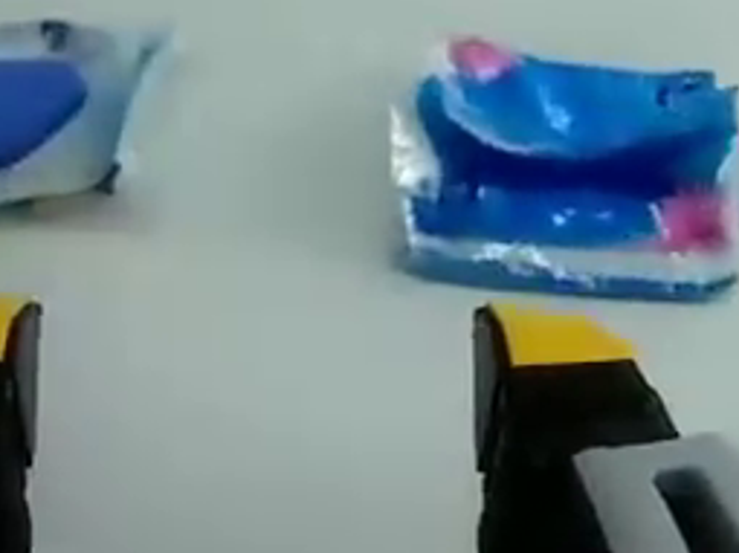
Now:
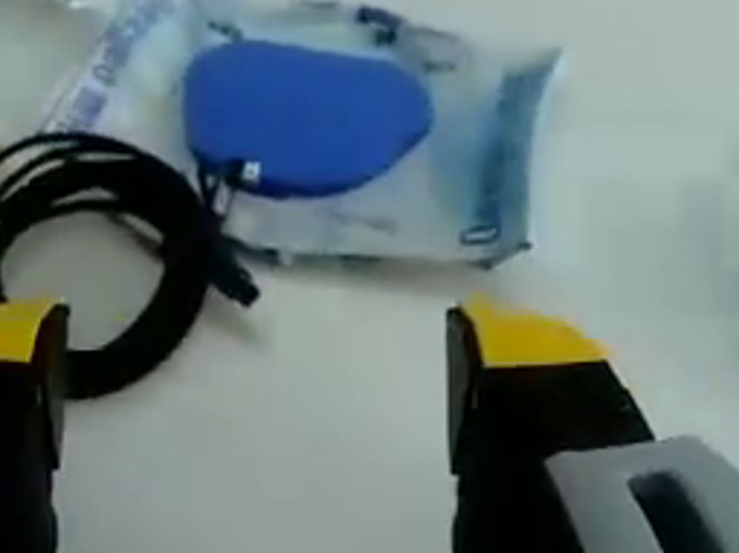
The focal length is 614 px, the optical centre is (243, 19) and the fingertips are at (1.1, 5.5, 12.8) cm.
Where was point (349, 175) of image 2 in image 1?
[18, 146]
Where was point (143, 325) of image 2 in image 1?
out of view
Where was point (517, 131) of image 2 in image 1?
[134, 88]
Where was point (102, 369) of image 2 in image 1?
out of view
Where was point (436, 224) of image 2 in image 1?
[73, 168]
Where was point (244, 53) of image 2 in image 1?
out of view
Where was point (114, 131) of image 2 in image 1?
out of view
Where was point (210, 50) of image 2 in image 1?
out of view
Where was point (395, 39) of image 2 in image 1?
[64, 40]
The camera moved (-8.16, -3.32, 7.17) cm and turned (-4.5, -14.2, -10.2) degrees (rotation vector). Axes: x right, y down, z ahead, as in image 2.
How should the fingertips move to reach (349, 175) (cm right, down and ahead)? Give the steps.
Same point in image 1: (18, 146)
Lens distortion: too large to triangulate
Depth ≈ 21.6 cm
Right of the camera ≈ 3.8 cm
Down from the camera ≈ 5.7 cm
Offset = (right, down, depth) - fingertips = (3.8, 5.7, 21.6) - (1.1, 5.5, 12.8) = (2.7, 0.2, 8.8) cm
Between the fingers? no
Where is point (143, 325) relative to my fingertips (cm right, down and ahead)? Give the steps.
Same point in image 1: out of view, so can't triangulate
Depth ≈ 18.2 cm
Right of the camera ≈ -3.3 cm
Down from the camera ≈ 10.1 cm
Offset = (right, down, depth) - fingertips = (-3.3, 10.1, 18.2) - (1.1, 5.5, 12.8) = (-4.4, 4.6, 5.4) cm
Between the fingers? no
